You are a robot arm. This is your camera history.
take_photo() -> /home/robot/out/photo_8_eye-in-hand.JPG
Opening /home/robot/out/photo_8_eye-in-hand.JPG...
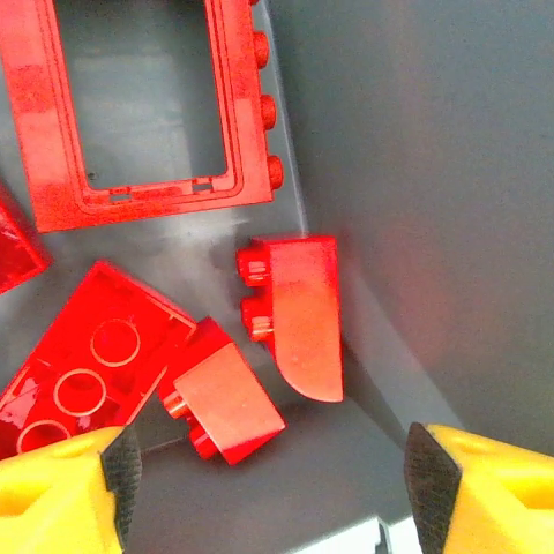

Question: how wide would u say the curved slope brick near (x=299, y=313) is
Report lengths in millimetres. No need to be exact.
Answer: about 28 mm

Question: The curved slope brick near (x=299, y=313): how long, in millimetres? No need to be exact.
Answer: about 44 mm

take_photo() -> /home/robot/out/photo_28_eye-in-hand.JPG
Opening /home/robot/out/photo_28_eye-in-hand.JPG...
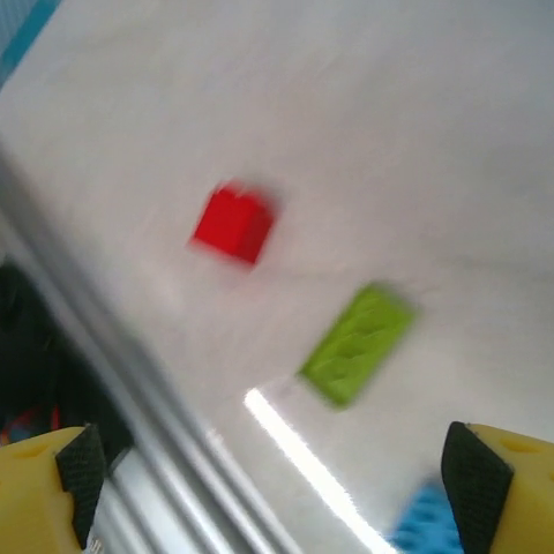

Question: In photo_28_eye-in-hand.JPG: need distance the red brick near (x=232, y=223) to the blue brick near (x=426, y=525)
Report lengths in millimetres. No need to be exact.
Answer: about 178 mm

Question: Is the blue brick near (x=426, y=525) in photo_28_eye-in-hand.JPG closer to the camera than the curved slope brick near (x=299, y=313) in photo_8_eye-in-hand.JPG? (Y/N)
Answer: N

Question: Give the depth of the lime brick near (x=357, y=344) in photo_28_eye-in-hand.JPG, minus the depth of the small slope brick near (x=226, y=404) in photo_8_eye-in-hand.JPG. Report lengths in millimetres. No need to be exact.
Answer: 115 mm

